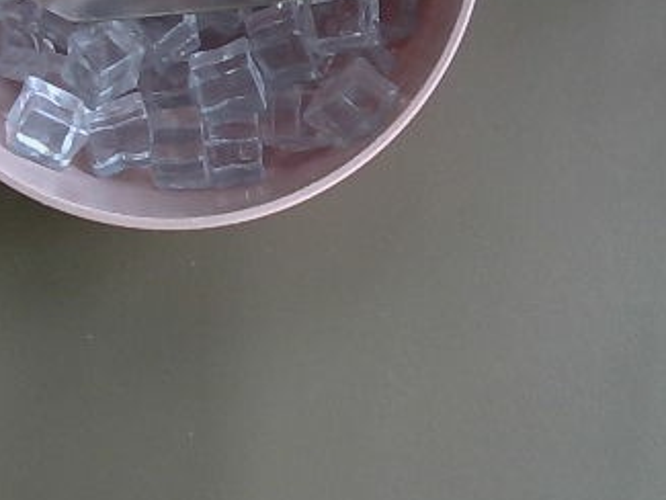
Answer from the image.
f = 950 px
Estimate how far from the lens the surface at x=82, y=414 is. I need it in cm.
About 39.3 cm from the camera.
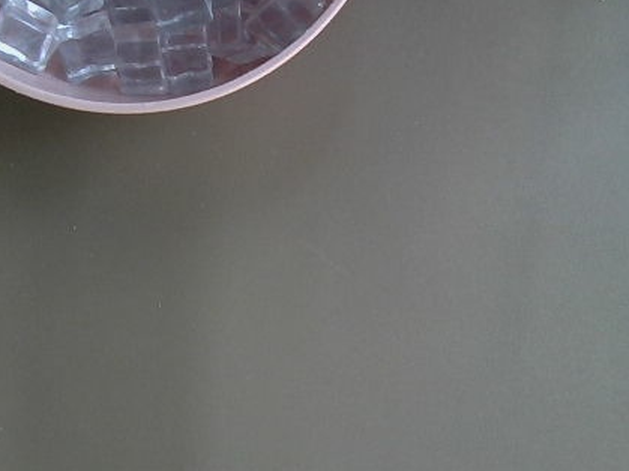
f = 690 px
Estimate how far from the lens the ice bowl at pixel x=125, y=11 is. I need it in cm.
About 29.0 cm from the camera.
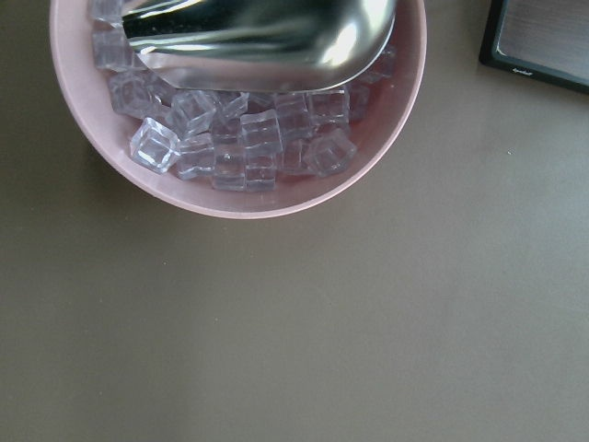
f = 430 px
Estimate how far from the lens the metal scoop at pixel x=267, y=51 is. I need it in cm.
About 23.5 cm from the camera.
